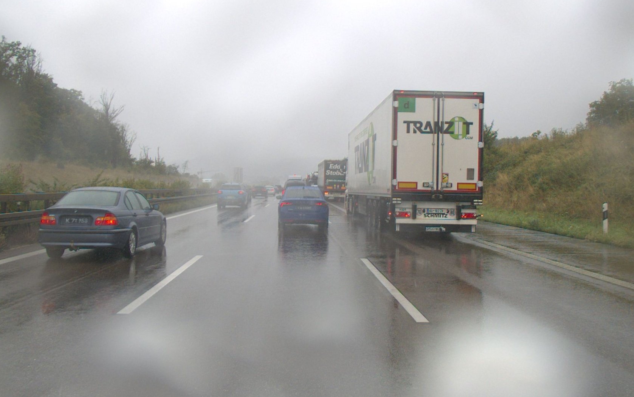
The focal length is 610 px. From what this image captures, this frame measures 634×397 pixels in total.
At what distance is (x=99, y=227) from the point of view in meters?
11.4

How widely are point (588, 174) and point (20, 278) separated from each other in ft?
89.6

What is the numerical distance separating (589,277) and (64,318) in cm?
946

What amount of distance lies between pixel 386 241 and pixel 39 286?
9167 mm

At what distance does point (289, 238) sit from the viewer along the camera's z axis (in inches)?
797

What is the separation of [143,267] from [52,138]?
2.85 metres

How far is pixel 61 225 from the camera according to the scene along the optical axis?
1138 cm

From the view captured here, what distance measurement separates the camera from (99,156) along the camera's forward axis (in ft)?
37.9

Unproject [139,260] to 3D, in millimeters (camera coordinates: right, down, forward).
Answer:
(-3392, 1134, 11658)

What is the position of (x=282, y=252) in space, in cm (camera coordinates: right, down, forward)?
(-115, 171, 2023)

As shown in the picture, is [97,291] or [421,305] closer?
[421,305]

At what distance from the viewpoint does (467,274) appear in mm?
10710

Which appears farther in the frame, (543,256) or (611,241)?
(611,241)

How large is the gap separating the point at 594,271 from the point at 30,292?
1043 cm

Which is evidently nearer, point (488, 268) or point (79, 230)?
point (79, 230)

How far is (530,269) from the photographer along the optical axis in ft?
55.2

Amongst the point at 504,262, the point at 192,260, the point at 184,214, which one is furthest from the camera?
the point at 184,214

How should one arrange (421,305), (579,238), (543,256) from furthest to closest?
(579,238), (543,256), (421,305)

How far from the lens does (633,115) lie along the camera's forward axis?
1345 inches

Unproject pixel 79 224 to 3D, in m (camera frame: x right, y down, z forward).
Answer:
(-4.43, 0.47, 11.37)

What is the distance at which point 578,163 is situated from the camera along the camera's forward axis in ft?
105

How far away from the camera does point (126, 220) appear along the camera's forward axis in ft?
38.5

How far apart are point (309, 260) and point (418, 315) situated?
42.6ft
